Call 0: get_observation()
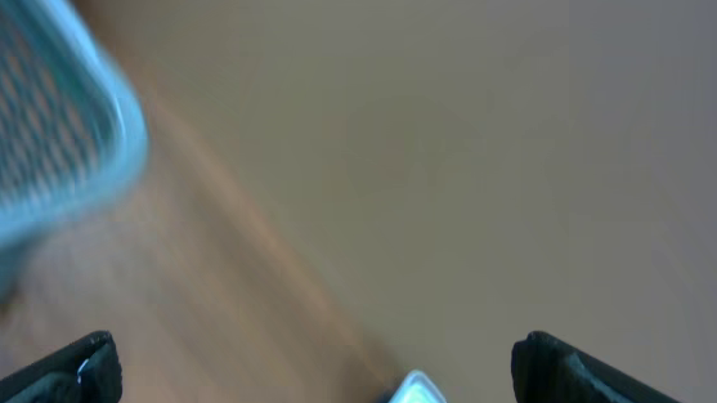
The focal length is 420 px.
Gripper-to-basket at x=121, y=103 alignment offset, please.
Left by 13.4cm, up by 1.2cm
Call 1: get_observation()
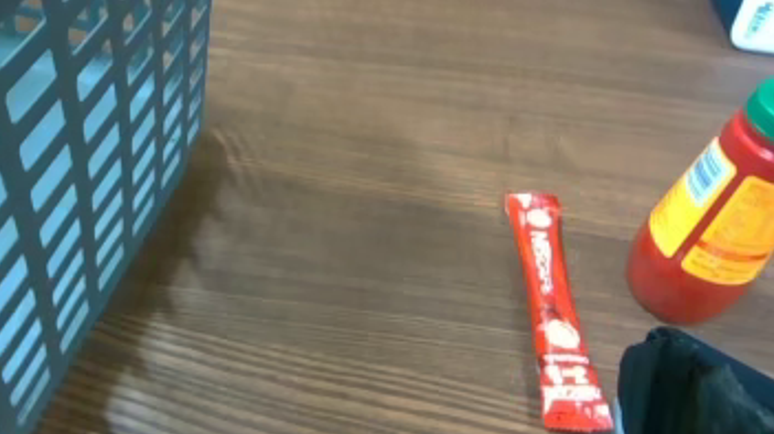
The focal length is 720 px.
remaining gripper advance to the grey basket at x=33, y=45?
13.4cm
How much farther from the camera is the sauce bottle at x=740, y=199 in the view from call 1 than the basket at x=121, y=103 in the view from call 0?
7.0cm
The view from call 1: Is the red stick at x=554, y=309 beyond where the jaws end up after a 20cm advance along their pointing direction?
Yes
